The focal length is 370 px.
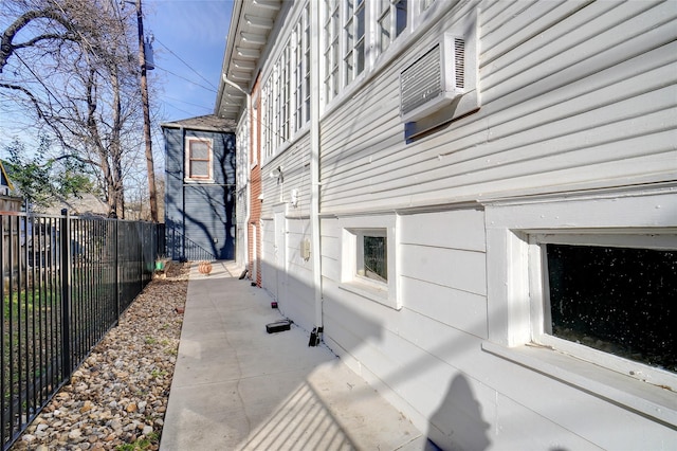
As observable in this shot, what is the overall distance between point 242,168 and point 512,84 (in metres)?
12.8

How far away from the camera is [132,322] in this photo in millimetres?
6285

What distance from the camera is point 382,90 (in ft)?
11.7

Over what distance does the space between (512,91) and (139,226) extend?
353 inches

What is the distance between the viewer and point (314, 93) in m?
5.32

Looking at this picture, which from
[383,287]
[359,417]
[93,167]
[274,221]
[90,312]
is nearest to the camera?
[359,417]

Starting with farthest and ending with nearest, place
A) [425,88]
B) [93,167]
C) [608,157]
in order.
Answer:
[93,167]
[425,88]
[608,157]

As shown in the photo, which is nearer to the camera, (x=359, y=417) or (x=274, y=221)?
(x=359, y=417)

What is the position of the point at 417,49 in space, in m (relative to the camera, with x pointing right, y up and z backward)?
(0.63, 1.41, -2.99)

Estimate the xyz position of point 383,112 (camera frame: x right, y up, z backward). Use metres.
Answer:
(0.43, 1.07, -3.54)

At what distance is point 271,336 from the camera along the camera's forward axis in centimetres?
557

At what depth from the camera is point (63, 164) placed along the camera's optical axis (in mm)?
14672

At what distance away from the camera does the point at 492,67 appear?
229cm

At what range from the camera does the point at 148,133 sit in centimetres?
1382

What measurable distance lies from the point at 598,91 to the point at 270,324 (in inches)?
205

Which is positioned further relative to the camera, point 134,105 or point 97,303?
point 134,105

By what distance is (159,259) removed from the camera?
12.8 m

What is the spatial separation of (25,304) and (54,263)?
0.91 metres

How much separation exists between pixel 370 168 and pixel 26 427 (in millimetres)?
3563

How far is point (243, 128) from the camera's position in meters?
13.6

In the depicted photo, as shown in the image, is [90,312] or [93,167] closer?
[90,312]

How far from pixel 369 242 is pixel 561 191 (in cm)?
248

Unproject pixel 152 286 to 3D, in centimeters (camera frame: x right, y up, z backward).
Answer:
(-513, -168, -1029)
